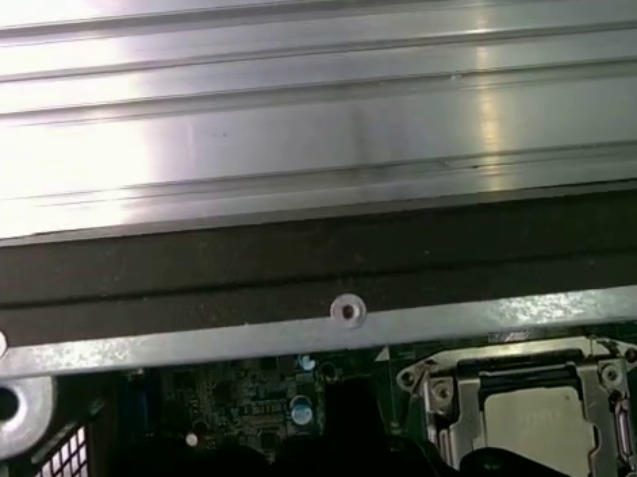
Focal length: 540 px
Taking its longest dimension, the cpu at (534, 420) measures about 4.7 cm.
From the image, the width of the cpu at (534, 420) is estimated at 3.0 cm.
The depth at the cpu at (534, 420) is 21.0 cm.
